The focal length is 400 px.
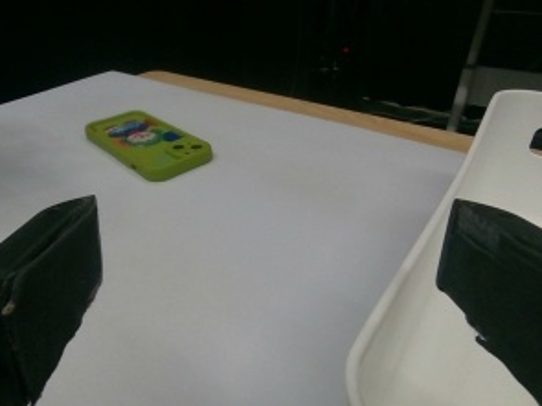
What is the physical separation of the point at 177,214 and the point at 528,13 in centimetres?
176.2

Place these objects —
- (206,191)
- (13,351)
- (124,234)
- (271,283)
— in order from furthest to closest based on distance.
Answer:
(206,191), (124,234), (271,283), (13,351)

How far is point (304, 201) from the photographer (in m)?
0.34

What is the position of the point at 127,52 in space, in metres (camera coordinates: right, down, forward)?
(-0.531, -0.561, 1.422)

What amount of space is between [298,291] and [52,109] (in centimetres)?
43.2

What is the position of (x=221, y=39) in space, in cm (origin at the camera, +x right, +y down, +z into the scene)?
(-19.6, -64.4, 154.4)

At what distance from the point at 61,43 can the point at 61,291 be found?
1347 millimetres

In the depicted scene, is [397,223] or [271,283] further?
[397,223]

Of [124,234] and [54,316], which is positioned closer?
[54,316]

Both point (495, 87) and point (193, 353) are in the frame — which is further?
point (495, 87)

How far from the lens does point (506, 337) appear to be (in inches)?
3.18

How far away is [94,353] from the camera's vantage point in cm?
20.8

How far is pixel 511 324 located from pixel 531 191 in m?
0.27

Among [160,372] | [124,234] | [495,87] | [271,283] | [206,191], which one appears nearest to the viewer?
[160,372]

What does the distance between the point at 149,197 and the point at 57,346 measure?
274 millimetres

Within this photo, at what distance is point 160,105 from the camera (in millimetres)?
519

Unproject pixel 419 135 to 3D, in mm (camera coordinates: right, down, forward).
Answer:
(175, -81, 494)

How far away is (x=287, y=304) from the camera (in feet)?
0.80

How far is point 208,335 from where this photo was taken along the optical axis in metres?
0.22

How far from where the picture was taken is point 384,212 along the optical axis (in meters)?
0.33

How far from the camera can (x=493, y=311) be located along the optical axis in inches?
3.29

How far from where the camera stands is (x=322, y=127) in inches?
18.35

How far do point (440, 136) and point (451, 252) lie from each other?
437mm
